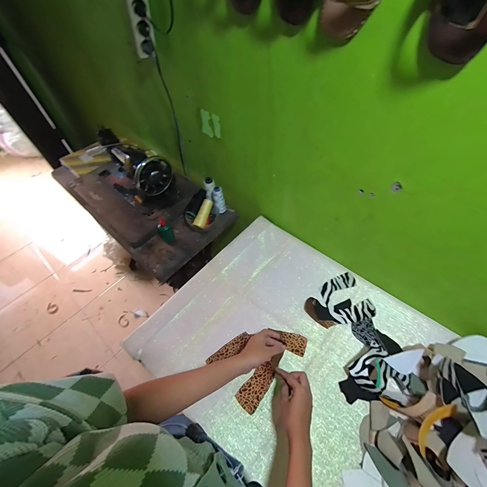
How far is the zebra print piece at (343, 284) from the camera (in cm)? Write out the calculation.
Endpoints: (321, 305), (374, 305)
True size ≈ 15.7 cm
Apparent size = 374 − 321 = 53 px
Focal length ≈ 240 px
Distance from the camera = focal length × true size / apparent size = 240 × 15.7 / 53 = 71.1 cm
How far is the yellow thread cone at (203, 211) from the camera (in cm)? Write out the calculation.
Endpoints: (211, 200), (197, 227)
True size ≈ 11.1 cm
Apparent size = √((211 − 197)² + (227 − 200)²) = 30 px
Distance from the camera = focal length × true size / apparent size = 240 × 11.1 / 30 = 88.8 cm
